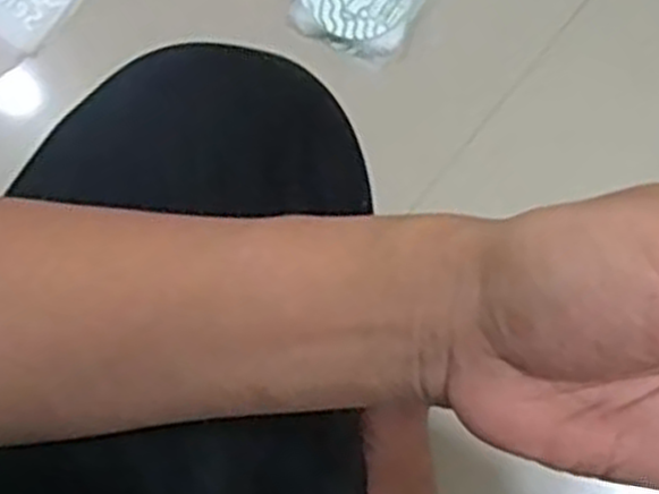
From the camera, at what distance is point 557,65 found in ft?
2.152

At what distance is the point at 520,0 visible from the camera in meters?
0.679

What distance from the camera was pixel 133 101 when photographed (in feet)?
1.423

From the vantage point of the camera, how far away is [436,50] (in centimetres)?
66.9

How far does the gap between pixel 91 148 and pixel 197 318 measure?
0.173m

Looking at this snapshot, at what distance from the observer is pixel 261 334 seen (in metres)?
0.284

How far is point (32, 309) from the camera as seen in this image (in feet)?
1.006

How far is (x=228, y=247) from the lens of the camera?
0.292m

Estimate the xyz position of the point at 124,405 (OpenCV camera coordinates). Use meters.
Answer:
(-0.069, 0.055, 0.320)

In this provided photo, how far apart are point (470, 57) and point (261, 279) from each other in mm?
426

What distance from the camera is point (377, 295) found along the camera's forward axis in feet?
0.867

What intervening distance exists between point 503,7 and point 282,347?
0.469m

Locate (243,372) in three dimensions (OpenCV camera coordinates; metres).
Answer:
(-0.026, 0.040, 0.291)

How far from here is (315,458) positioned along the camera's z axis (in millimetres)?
434

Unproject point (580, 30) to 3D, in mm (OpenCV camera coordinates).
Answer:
(190, -162, 669)
